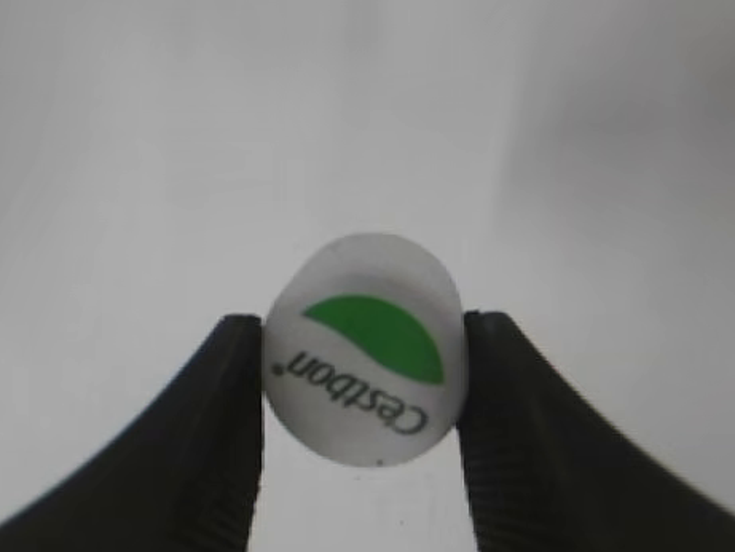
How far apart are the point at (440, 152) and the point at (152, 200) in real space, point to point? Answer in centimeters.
Somewhere around 6.7cm.
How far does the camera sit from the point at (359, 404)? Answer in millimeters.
103mm, roughly.
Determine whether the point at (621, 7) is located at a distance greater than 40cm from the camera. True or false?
False
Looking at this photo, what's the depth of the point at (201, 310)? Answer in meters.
Approximately 0.184m.
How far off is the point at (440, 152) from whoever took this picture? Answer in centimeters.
16.7cm, roughly.
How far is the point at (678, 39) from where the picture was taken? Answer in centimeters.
Roughly 15.3cm.
